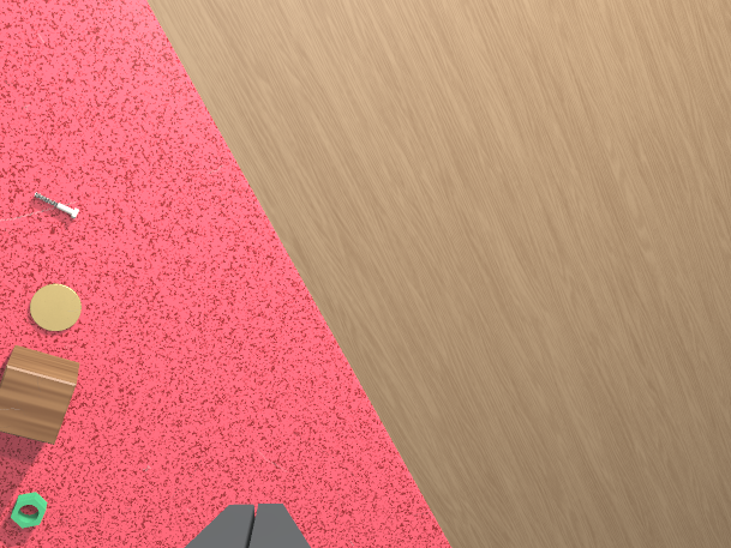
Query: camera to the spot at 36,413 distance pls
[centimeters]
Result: 36.7
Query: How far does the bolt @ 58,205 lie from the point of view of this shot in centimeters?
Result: 37.8
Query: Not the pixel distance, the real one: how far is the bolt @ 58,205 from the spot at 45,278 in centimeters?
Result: 4.0
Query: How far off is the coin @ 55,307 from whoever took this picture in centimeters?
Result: 39.0
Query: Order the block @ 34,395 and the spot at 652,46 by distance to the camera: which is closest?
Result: block @ 34,395
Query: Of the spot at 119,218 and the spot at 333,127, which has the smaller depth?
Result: spot at 119,218
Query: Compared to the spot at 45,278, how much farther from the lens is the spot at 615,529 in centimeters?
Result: 114.1
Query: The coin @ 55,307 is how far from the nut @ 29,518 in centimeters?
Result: 12.2
